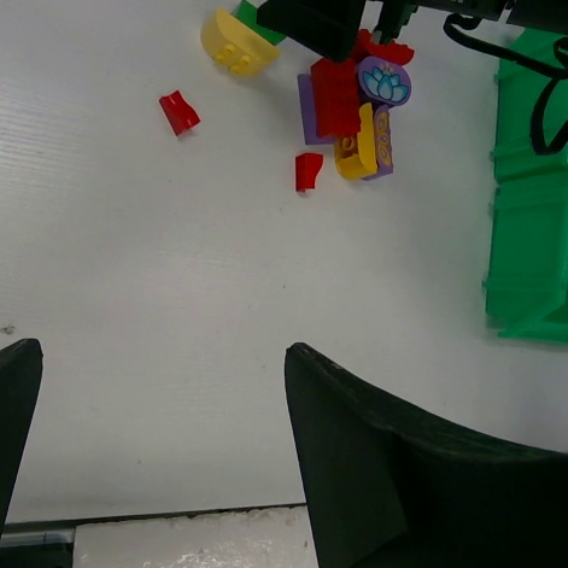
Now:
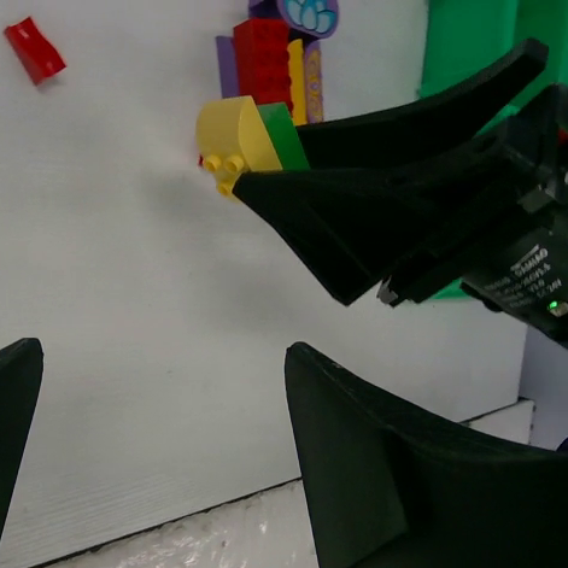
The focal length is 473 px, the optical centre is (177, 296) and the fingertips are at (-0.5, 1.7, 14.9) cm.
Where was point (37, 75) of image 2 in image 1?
[179, 128]
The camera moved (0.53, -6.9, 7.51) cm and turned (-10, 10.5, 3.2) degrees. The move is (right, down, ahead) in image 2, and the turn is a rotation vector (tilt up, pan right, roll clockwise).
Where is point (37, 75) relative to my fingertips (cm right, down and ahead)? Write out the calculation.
Same point in image 1: (179, 128)
Lens distortion: small
Corrected for the turn = (179, 128) rotated by (10, -10.5, -3.2) degrees = (75, 26)
Disparity in y = 26 - 75 = -49 px
Pixels from centre = 26 - 296 = -270 px
Depth = (focal length * move down - pixels from centre * move ahead) / disparity = (473 * (-6.9) - (-270) * 7.51) / (-49) = (-3263.7 - (-2027.7)) / (-49) = -1236 / (-49) = 25.2 cm
Right of the camera ~ -7.5 cm
Down from the camera ~ -11.9 cm
Offset = (right, down, depth) - fingertips = (-7.5, -11.9, 25.2) - (-0.5, 1.7, 14.9) = (-7.0, -13.6, 10.3) cm
Is that point where the fingertips would close? no
